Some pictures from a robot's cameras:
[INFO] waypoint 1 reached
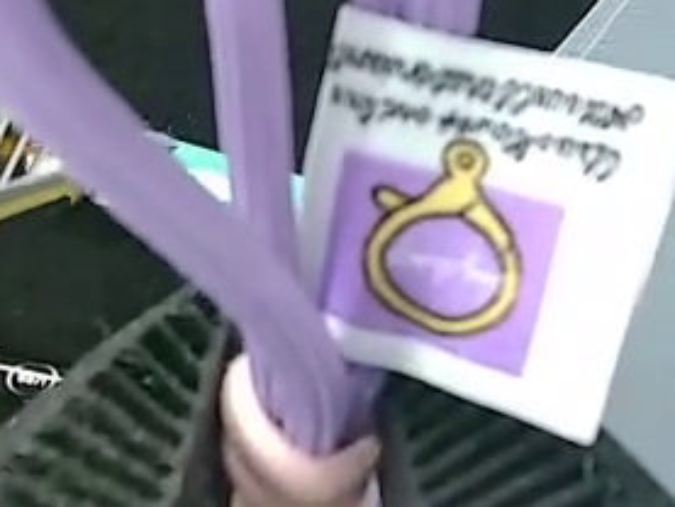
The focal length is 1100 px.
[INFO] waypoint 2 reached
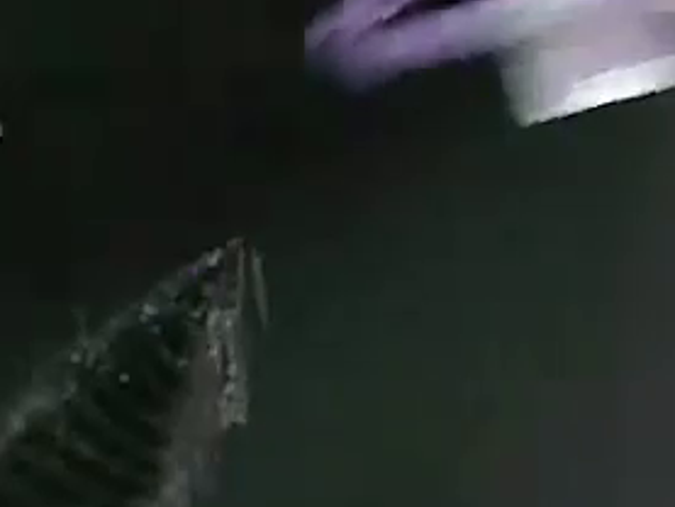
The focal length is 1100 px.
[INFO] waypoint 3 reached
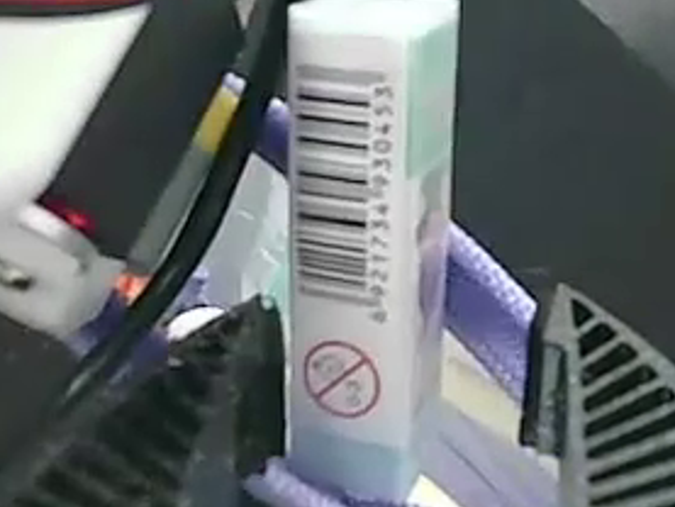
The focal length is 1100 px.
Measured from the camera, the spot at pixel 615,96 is 44.2 centimetres away.
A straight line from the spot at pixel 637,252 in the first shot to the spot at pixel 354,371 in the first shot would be 3.0 centimetres long.
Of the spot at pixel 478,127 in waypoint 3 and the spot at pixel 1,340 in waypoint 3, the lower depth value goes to the spot at pixel 1,340 in waypoint 3.
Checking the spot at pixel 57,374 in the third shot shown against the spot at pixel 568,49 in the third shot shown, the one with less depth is the spot at pixel 57,374 in the third shot shown.
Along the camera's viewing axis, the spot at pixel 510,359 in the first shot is 9.5 centimetres out.
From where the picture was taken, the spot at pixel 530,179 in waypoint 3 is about 41.2 centimetres away.
